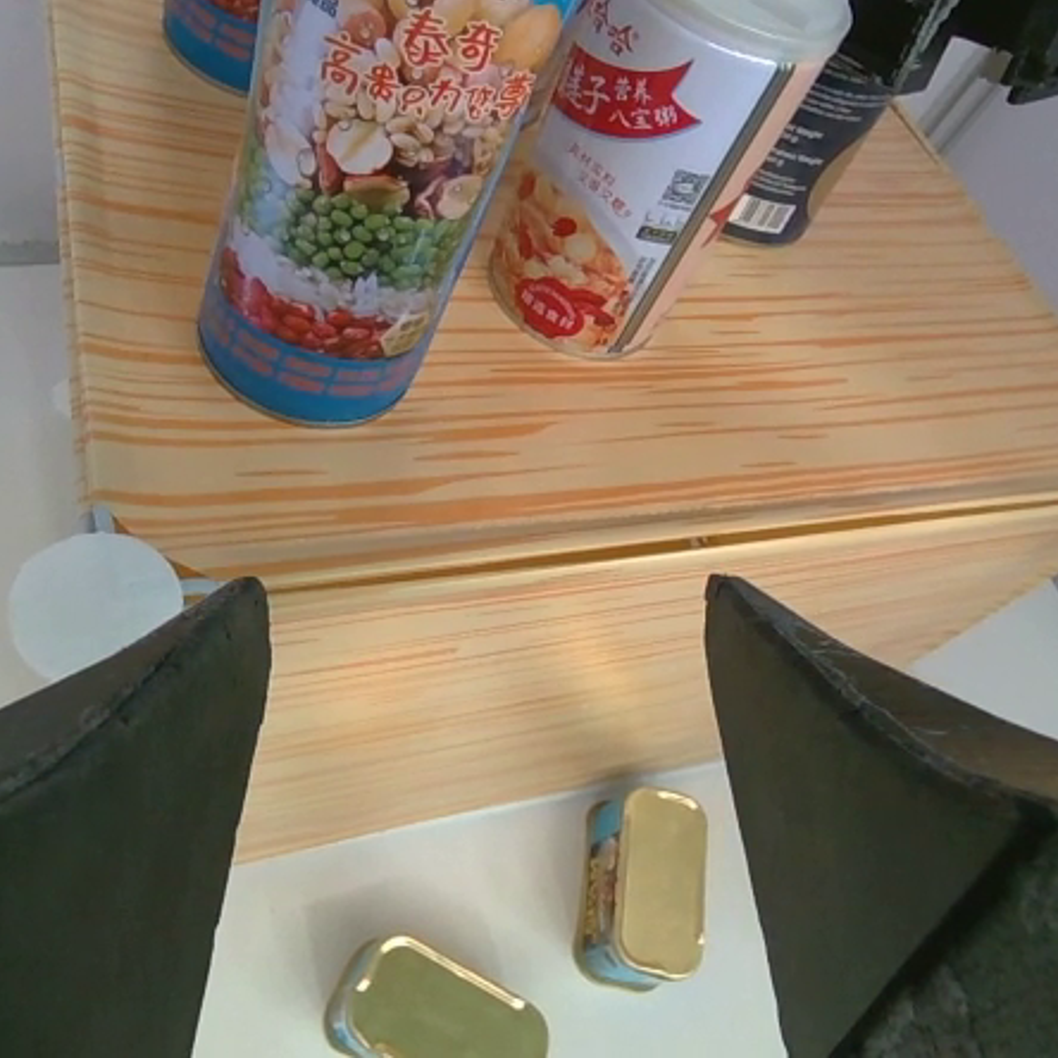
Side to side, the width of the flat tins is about 6.6 cm.
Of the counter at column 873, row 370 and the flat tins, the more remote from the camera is the flat tins.
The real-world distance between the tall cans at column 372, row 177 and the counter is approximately 23.5 cm.
